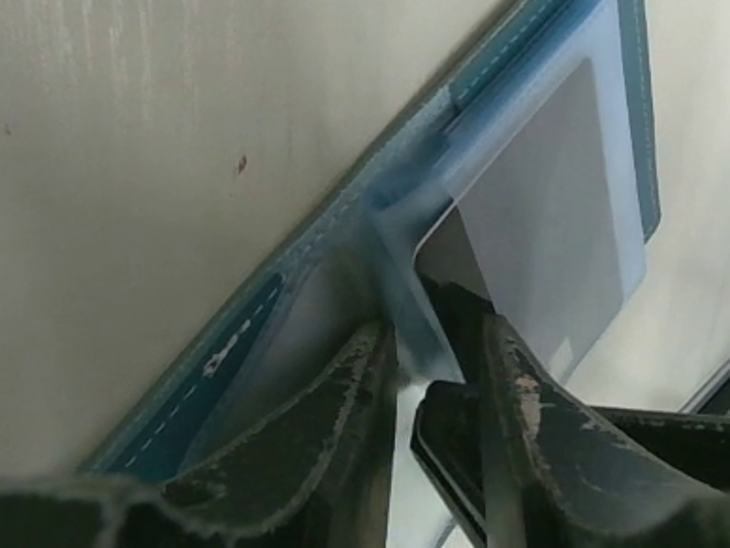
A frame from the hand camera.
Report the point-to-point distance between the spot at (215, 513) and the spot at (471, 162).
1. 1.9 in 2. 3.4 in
2
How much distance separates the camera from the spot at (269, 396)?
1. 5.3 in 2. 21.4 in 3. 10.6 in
1
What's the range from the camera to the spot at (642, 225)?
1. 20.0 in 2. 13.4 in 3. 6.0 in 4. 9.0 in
4
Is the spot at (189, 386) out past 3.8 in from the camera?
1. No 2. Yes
2
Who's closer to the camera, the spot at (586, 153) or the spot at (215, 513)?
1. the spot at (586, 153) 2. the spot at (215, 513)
2
